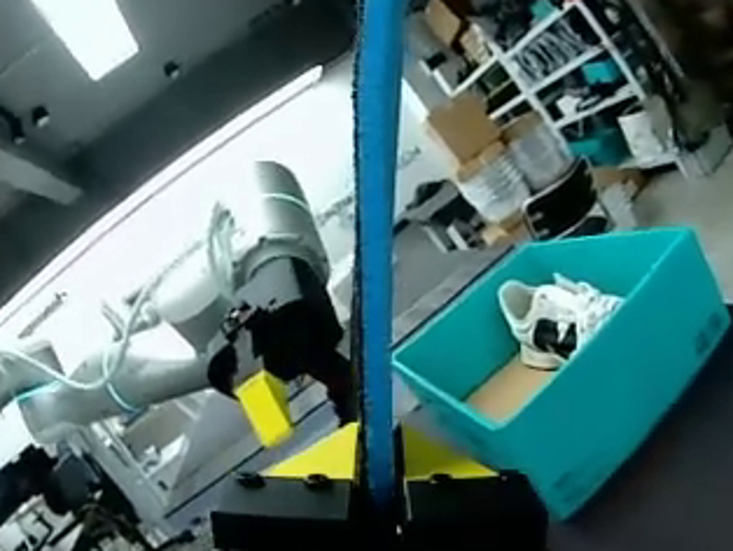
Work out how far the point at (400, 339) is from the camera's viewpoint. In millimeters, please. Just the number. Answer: 1334
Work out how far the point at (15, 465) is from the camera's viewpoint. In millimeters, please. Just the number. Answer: 3994
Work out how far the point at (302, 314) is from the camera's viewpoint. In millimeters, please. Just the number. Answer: 368
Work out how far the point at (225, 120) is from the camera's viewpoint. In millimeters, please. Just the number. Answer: 4615
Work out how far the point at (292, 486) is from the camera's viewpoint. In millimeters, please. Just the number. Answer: 84
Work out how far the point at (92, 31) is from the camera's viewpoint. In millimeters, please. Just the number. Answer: 1752
